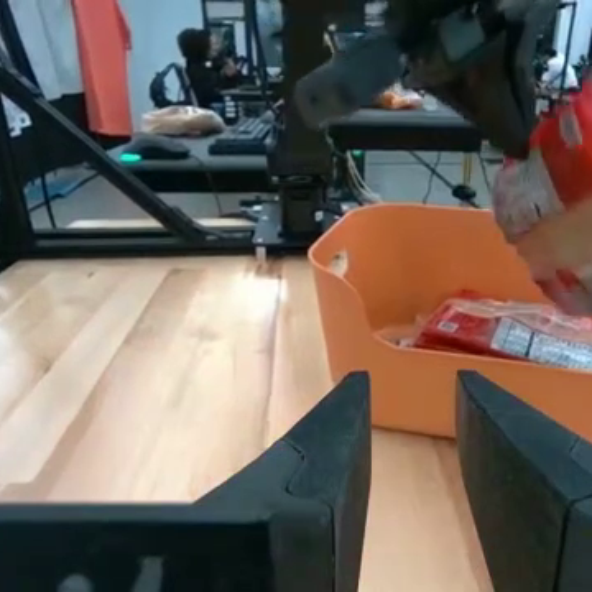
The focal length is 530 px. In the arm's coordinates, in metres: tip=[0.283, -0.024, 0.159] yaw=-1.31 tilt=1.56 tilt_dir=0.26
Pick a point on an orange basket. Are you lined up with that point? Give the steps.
Orange basket: at (357, 313)
Going straight down, the gripper lands: below the picture
Gap right in the picture: about -0.014 m
Gap up in the picture: about 0.210 m
Picture right, in the arm's axes = (cos(yaw), sin(yaw)) = (cos(-1.31), sin(-1.31)) = (0.258, -0.966)
Picture up, in the arm's axes = (-sin(yaw), cos(yaw)) = (0.966, 0.258)
Move = gap right * picture right + gap up * picture up = -0.014 * (0.258, -0.966) + 0.210 * (0.966, 0.258) = (0.199, 0.068) m
New position = tip + move = (0.283, -0.024) + (0.199, 0.068) = (0.482, 0.044) m
Length of the move = sqrt(0.199^2 + 0.068^2) = 0.210 m
Lined up (within 0.02 m)? 0.210 >= 0.02, so no
